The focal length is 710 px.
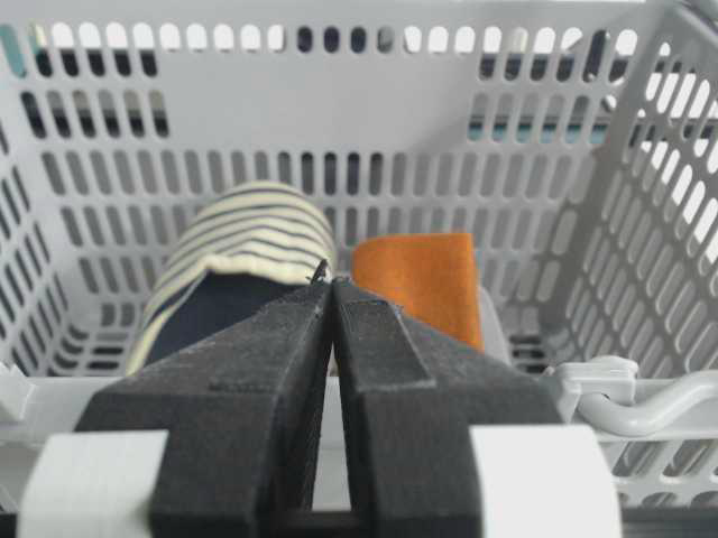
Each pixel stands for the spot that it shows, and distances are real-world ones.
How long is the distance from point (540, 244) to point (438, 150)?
0.406 ft

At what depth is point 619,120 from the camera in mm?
443

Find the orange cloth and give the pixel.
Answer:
[419,280]

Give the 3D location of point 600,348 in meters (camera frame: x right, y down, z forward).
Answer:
(0.172, 0.057, 0.482)

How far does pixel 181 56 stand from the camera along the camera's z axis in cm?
40.2

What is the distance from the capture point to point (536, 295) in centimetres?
55.6

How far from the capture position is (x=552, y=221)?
19.97 inches

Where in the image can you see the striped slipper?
(241, 241)

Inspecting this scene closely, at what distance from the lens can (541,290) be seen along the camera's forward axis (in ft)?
1.812

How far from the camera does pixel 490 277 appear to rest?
54.1cm

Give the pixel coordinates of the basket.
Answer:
[629,408]

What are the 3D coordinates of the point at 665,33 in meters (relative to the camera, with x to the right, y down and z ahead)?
(0.176, -0.128, 0.391)

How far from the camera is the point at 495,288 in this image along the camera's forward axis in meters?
0.544

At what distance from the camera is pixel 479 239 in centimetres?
51.9

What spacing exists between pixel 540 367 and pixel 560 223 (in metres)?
0.111
